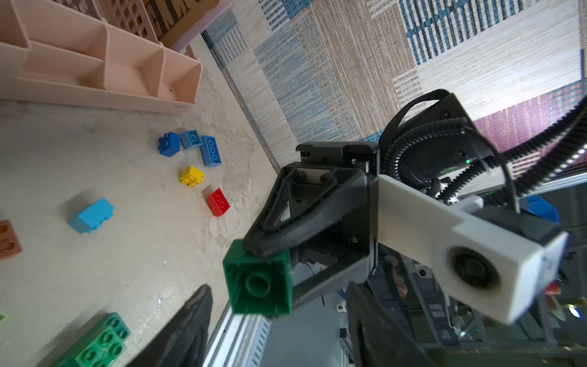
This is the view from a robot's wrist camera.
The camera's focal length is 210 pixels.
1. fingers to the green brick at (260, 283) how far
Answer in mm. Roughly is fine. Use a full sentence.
From the fingertips, the distance to the green brick at (260, 283) comes to 18 mm.
